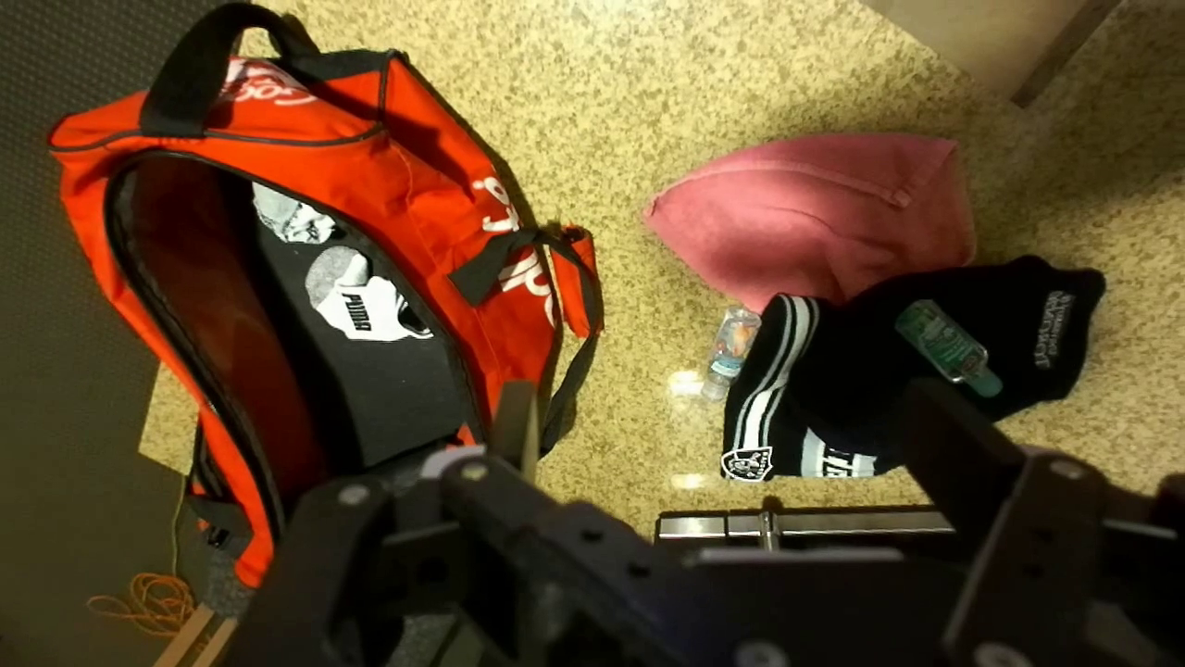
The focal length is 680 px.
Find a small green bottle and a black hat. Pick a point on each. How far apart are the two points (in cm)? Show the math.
Small green bottle: at (945, 339), depth ≈ 58.8 cm
Black hat: at (862, 371), depth ≈ 62.2 cm
Difference across the image ≈ 6.6 cm
Depth difference = 62.2 − 58.8 = 3.4 cm
Straight-line distance = √(difference across the image² + depth difference²) = √(6.6² + 3.4²) = 7.4 cm
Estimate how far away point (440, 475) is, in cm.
11.3
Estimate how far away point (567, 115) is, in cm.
59.3
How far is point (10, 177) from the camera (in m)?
1.076
